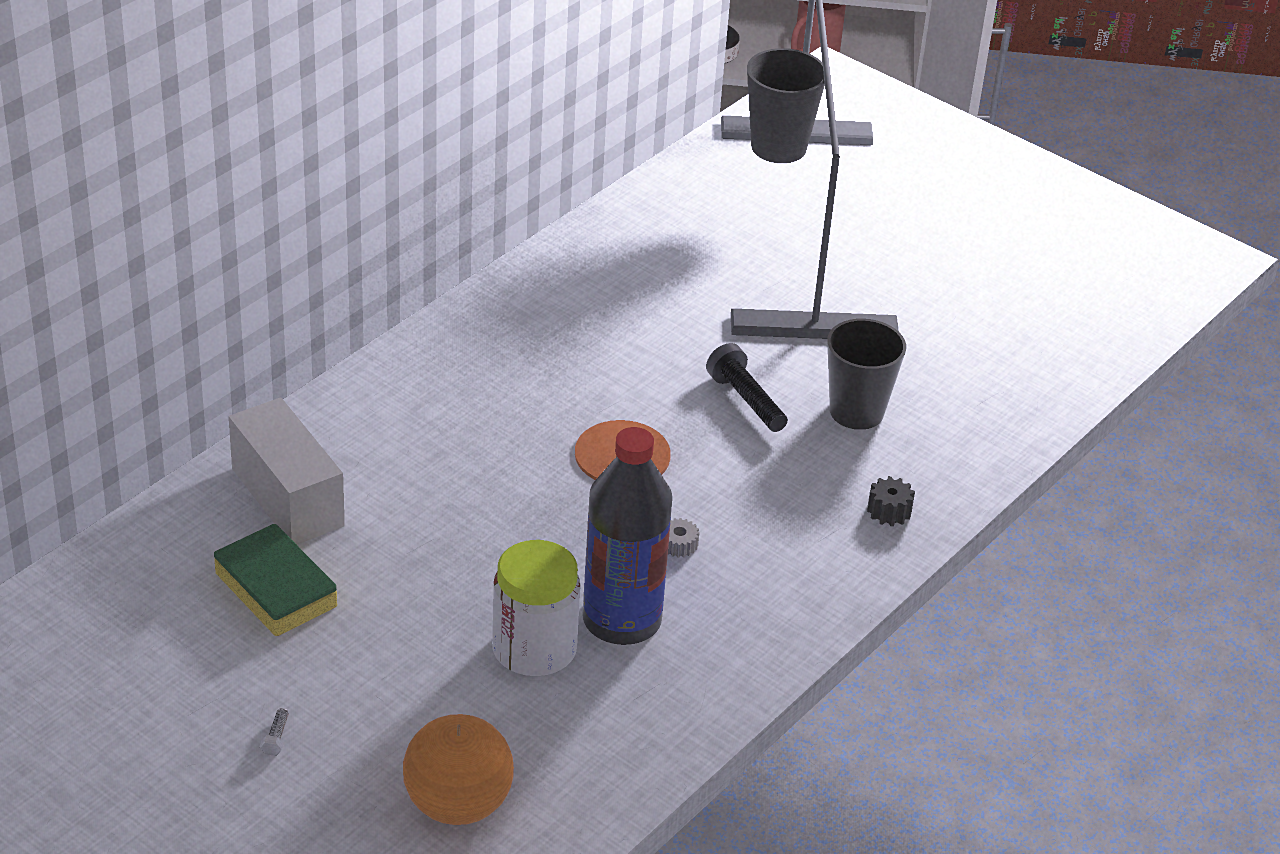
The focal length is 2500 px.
The direct distance between the cup at 783,102 and the block at 287,470 works out to 0.62 meters.
The jar at 536,608 appears at a camera distance of 1.98 meters.
The camera's distance to the spot at pixel 618,516 comes out to 1.98 meters.
By my estimate, the block at 287,470 is 2.12 meters from the camera.
Between the spot at pixel 1251,86 and the cup at 783,102, the one that comes first in depth is the cup at 783,102.
Measured from the camera, the closer of the spot at pixel 223,432 and the gear at 683,538 is the gear at 683,538.
